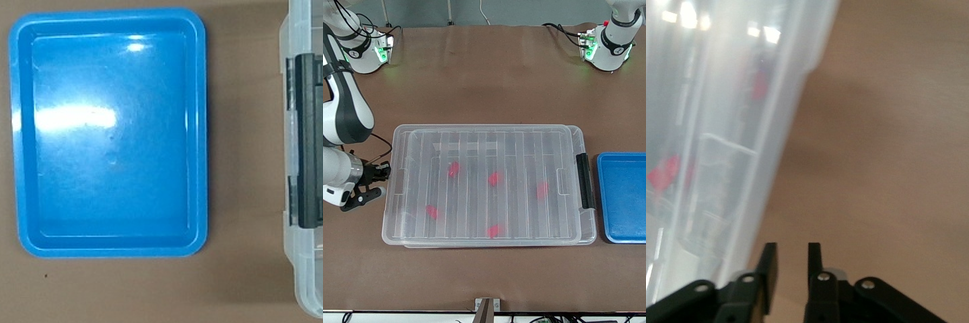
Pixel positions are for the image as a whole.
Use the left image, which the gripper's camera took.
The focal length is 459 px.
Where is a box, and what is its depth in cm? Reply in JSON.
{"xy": [320, 292], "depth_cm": 51.0}
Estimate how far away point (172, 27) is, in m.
0.618
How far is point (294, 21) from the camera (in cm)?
46.9
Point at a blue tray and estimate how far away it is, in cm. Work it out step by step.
Pixel: (110, 243)
Opposite edges: (107, 10), (110, 255)
Apparent size = sqrt((110 - 107)**2 + (255 - 10)**2) = 245 px
Actual size ~ 33.4 cm
Depth = focal length * actual size / apparent size = 459 * 33.4 / 245 = 62.6 cm
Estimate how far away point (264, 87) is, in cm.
63.4
